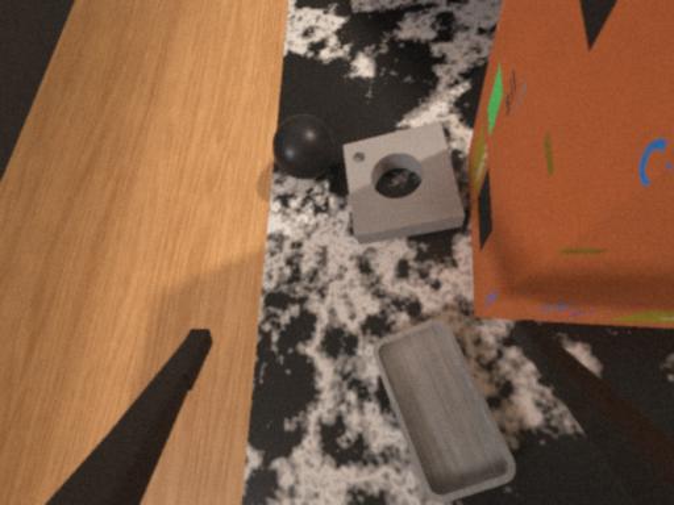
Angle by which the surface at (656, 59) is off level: 90 deg
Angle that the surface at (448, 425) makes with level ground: 0 deg
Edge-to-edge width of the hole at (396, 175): 32 mm
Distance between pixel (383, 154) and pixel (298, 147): 55 mm
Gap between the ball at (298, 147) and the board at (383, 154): 6 mm
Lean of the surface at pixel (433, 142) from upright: 90 deg
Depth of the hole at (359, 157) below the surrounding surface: 4 mm
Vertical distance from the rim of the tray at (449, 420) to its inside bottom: 8 mm
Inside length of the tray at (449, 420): 74 mm
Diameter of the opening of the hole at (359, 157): 8 mm
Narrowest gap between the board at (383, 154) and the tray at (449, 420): 55 mm
